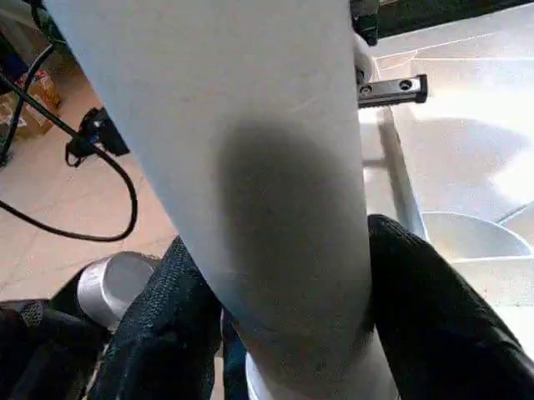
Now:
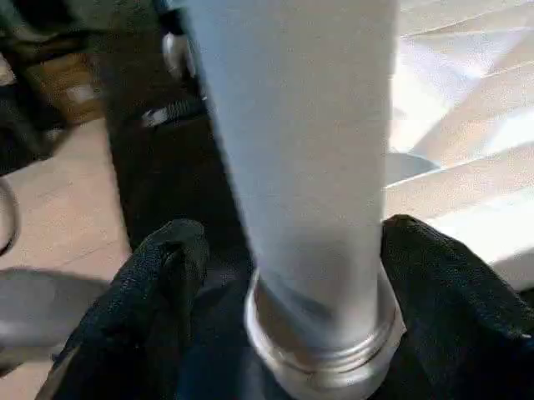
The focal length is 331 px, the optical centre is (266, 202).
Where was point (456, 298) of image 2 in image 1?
on the gripper
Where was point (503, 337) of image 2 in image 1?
on the gripper
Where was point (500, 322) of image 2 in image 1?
on the gripper
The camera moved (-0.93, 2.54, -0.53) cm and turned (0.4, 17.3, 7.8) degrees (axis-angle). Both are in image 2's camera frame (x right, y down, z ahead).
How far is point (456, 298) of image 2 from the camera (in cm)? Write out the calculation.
Match in image 1: it moves with the camera, so can't triangulate
Depth by eye ≈ 6.9 cm
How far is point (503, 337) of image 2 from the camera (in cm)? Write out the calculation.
Match in image 1: it moves with the camera, so can't triangulate
Depth by eye ≈ 5.8 cm
